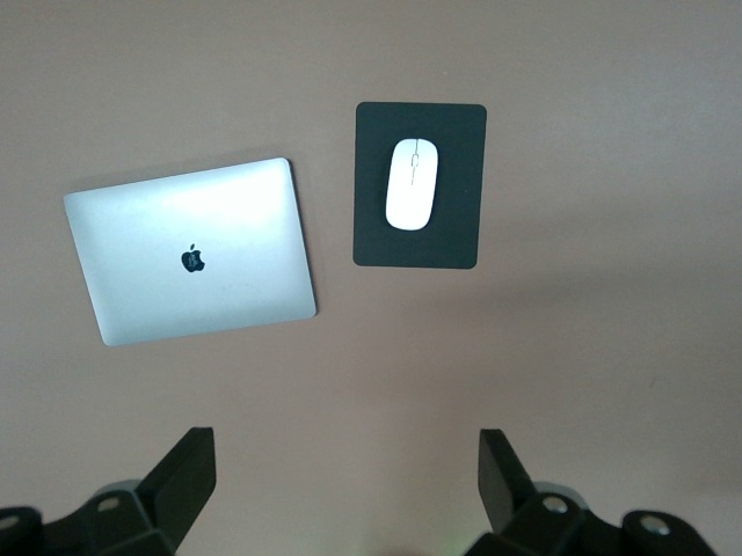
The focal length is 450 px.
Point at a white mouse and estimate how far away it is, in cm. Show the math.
Pixel: (413, 170)
Edges: (406, 230), (417, 139)
Size in the image = sqrt((417 - 406)^2 + (230 - 139)^2) = 92 px
Real size: about 11.2 cm
Depth = focal length * real size / size in the image = 450 * 11.2 / 92 = 54.8 cm
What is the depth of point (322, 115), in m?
0.567
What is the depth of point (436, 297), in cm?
61.1
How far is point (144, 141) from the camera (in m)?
0.578
